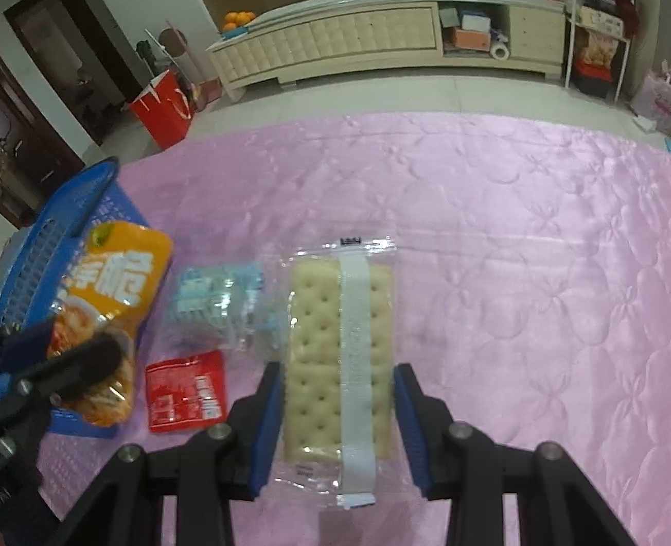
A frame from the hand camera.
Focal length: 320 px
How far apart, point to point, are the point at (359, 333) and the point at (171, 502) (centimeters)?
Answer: 22 centimeters.
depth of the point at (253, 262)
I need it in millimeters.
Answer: 270 millimeters.
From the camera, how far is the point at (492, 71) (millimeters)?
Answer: 1104 millimeters.
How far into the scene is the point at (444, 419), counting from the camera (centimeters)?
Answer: 8 centimeters.
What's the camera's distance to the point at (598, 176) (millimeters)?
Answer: 221 millimeters.
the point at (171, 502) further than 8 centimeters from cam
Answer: Yes.
